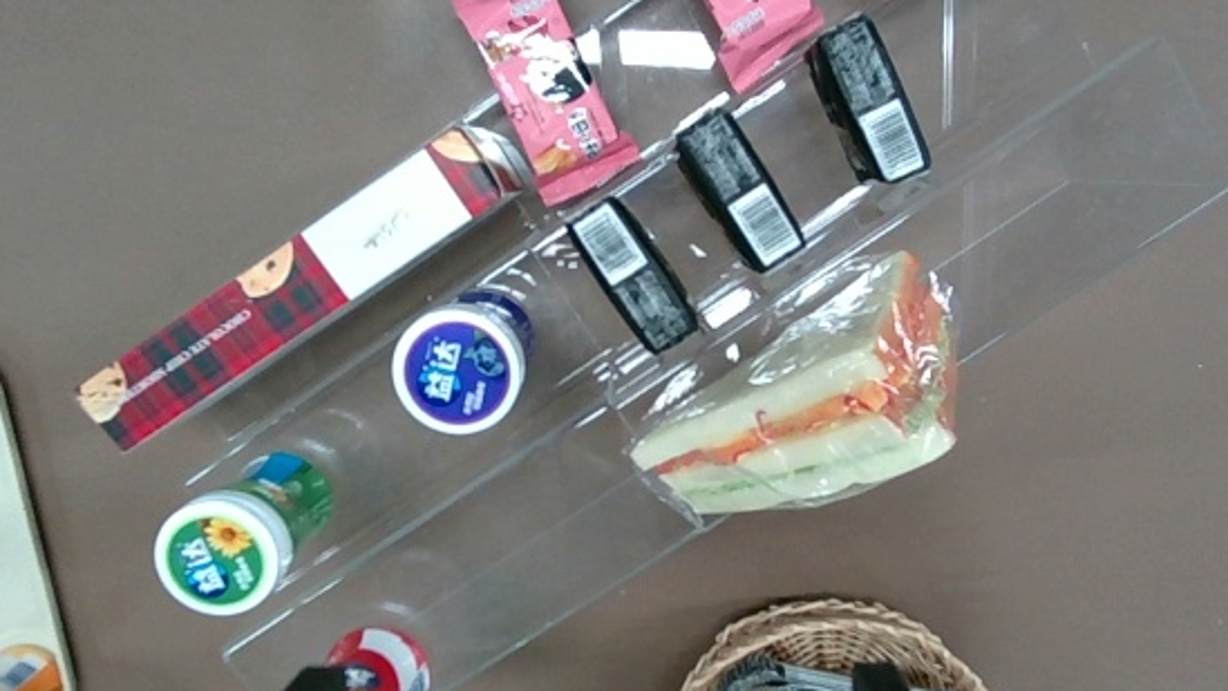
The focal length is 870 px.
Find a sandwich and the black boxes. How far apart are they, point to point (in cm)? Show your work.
Sandwich: pixel (808, 405), depth ≈ 31.0 cm
Black boxes: pixel (743, 191), depth ≈ 38.4 cm
Difference in the image plane ≈ 9.5 cm
Depth difference = 38.4 − 31.0 = 7.4 cm
Straight-line distance = √(difference in the image plane² + depth difference²) = √(9.5² + 7.4²) = 12.0 cm
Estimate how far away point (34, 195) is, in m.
0.517
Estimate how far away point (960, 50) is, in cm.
51.1
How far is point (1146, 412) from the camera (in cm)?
55.7
